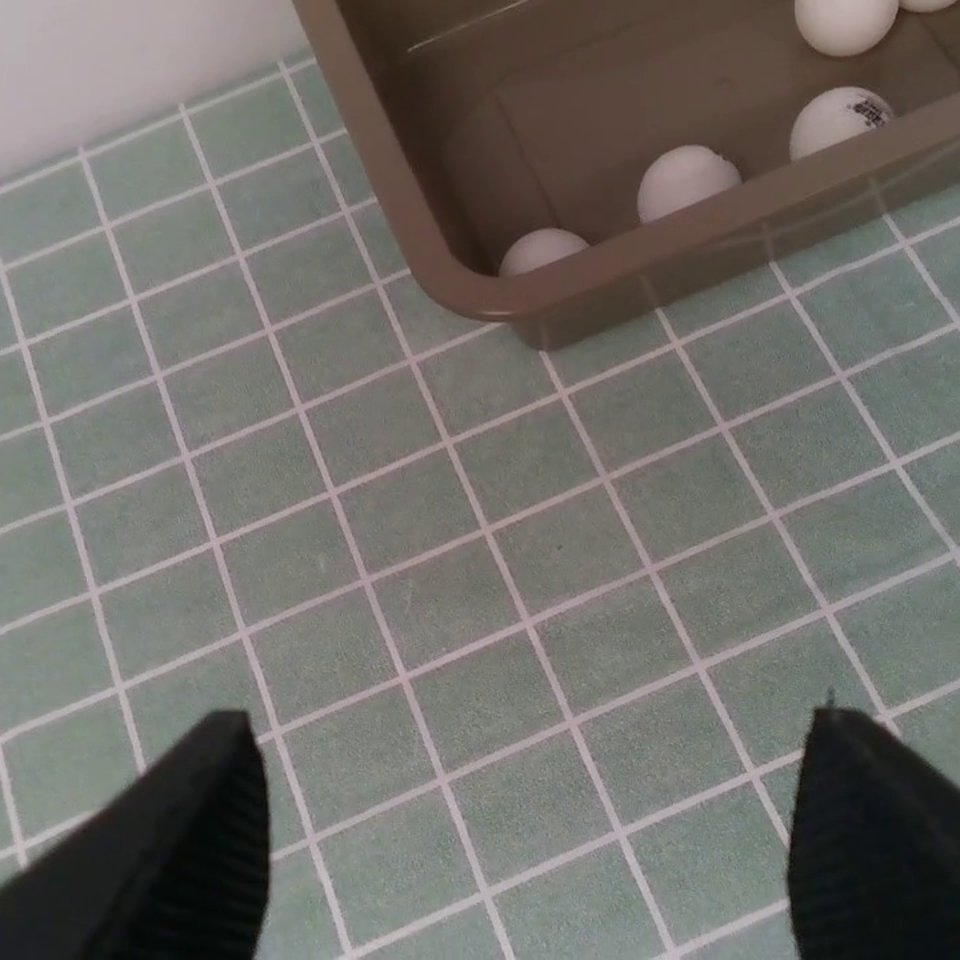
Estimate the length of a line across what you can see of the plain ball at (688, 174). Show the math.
Physical size ≈ 3.5 cm
Edge pixels: (638, 195), (725, 159)
Apparent size = sqrt((725 - 638)^2 + (195 - 159)^2) = 94 px
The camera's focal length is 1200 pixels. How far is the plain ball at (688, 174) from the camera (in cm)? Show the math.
Distance from the camera = focal length * physical size / apparent size = 1200 * 3.5 / 94 = 44.7 cm
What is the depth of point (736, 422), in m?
0.445
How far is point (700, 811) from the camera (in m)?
0.394
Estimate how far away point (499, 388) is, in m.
0.462
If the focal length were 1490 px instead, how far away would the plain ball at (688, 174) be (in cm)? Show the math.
Distance from the camera = focal length * physical size / apparent size = 1490 * 3.5 / 94 = 55.5 cm
